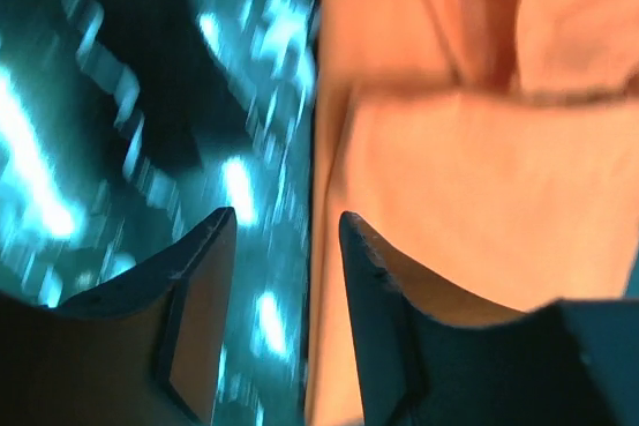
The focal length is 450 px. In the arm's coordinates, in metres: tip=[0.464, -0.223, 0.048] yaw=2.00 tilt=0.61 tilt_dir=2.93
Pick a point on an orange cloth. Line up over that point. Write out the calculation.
Orange cloth: at (488, 129)
Spot straight below the gripper: (256, 183)
Gap right in the image ≈ 0.097 m
Gap up in the image ≈ 0.017 m
Image right, in the arm's axes = (cos(yaw), sin(yaw)) = (cos(2.00), sin(2.00)) = (-0.416, 0.909)
Image up, in the arm's axes = (-sin(yaw), cos(yaw)) = (-0.909, -0.416)
Move = gap right × image right + gap up × image up = 0.097 × (-0.416, 0.909) + 0.017 × (-0.909, -0.416) = (-0.056, 0.081) m
Target = tip + move = (0.464, -0.223) + (-0.056, 0.081) = (0.408, -0.142) m
Length of the move = √((-0.056)² + 0.081²) = 0.098 m
Lined up already (within 0.02 m)? 0.098 ≥ 0.02, so no
